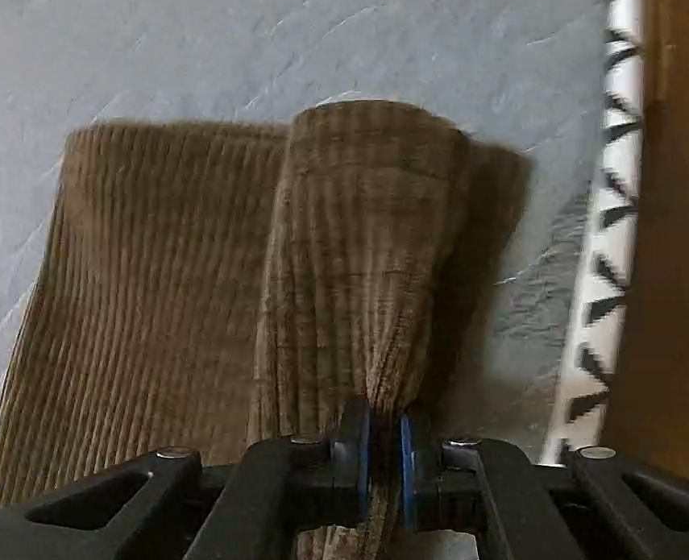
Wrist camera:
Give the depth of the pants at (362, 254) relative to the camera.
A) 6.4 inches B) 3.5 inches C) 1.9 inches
A)
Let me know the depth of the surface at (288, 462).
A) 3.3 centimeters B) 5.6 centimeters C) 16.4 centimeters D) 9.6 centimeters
D)
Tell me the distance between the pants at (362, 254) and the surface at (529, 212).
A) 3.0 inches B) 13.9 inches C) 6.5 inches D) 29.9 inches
A)
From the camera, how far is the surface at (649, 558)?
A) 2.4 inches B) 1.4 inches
A)
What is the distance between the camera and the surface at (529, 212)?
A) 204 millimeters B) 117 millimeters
A)
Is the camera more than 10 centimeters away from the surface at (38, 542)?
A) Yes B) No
B)
